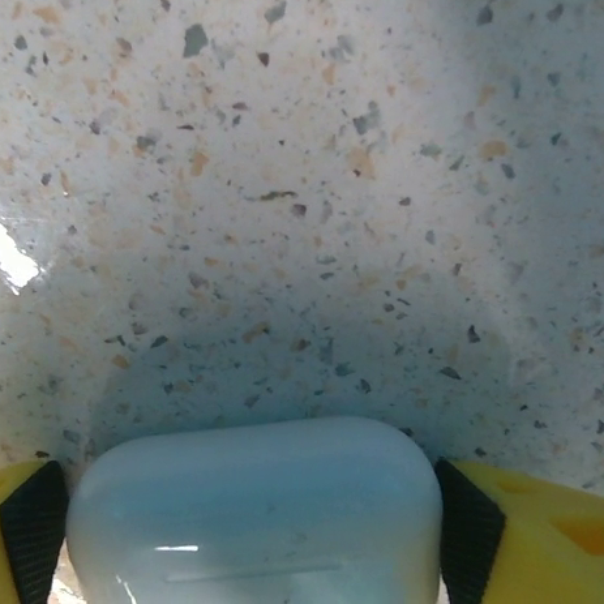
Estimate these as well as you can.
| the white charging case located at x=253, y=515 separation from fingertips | 20 mm |
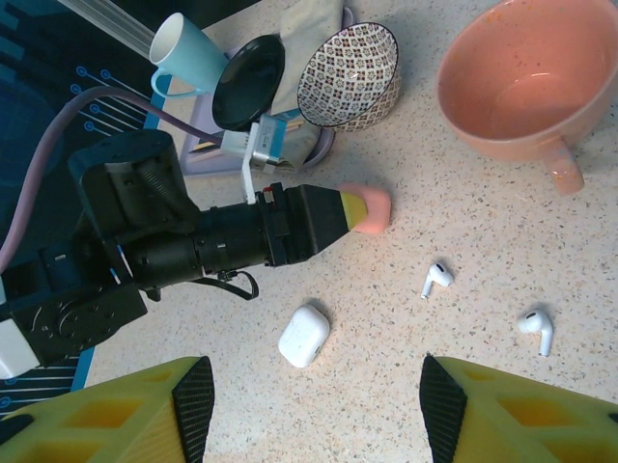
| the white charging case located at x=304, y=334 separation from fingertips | 293 mm |
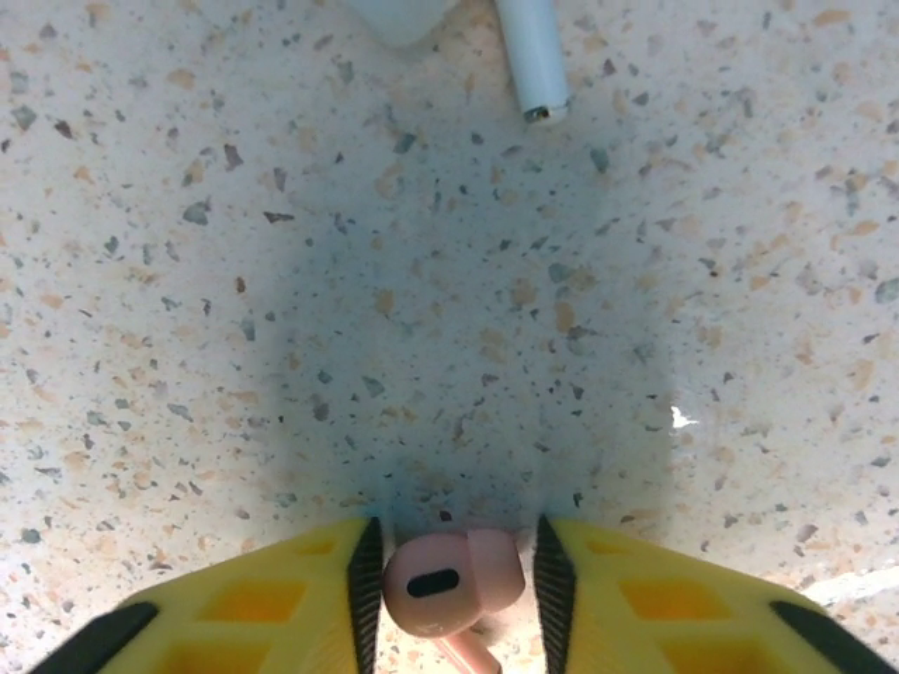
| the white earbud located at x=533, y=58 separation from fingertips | 74 mm |
